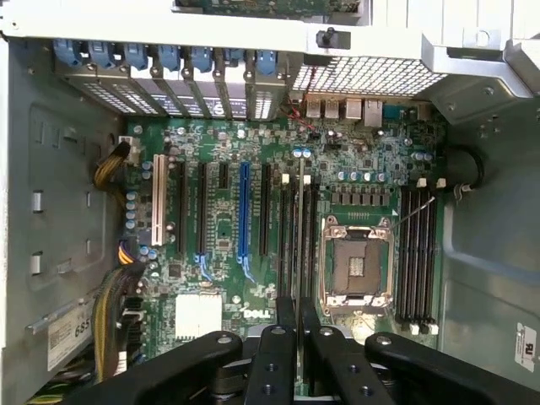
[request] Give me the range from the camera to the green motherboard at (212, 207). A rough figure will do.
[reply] 33 cm from the camera.
